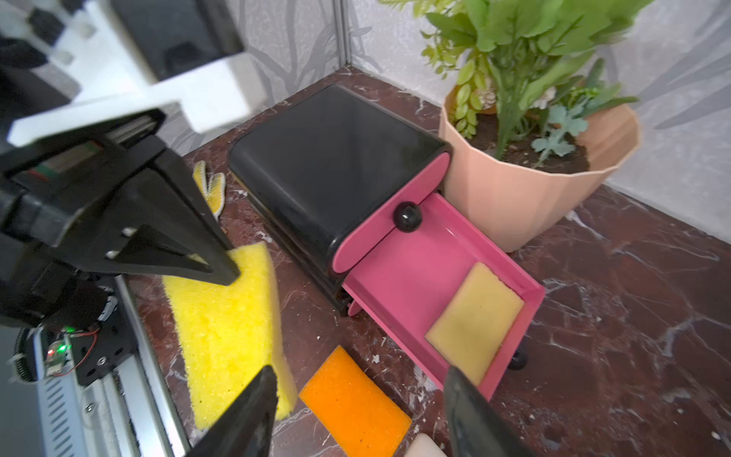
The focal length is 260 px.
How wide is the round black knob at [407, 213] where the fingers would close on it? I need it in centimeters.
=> about 2.8 centimeters
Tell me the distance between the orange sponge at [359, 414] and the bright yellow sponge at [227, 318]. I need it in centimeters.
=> about 20.3 centimeters
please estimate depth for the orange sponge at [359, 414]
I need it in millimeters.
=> about 287 millimeters
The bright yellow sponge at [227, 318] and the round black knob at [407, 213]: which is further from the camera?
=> the round black knob
